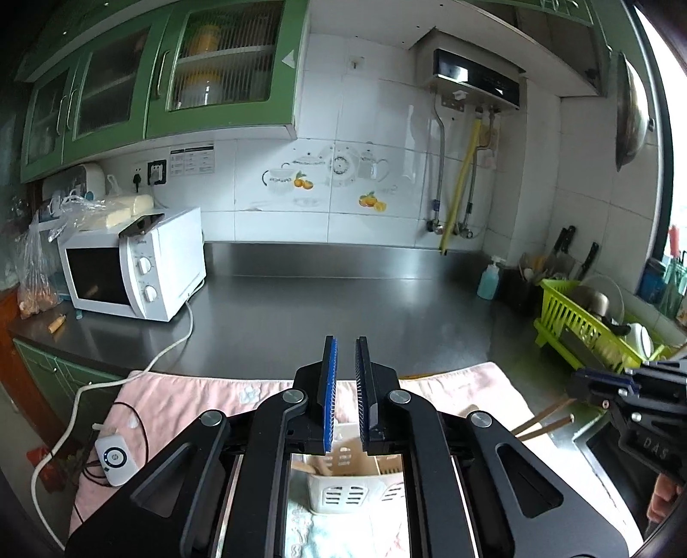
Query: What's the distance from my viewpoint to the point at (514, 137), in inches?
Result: around 29.8 inches
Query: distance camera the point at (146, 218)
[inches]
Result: around 20.6 inches
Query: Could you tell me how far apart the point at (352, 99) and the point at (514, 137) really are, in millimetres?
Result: around 624 millimetres
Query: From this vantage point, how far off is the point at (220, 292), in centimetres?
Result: around 78.0 centimetres
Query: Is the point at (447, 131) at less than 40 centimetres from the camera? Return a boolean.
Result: false
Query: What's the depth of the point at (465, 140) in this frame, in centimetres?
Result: around 83.5 centimetres
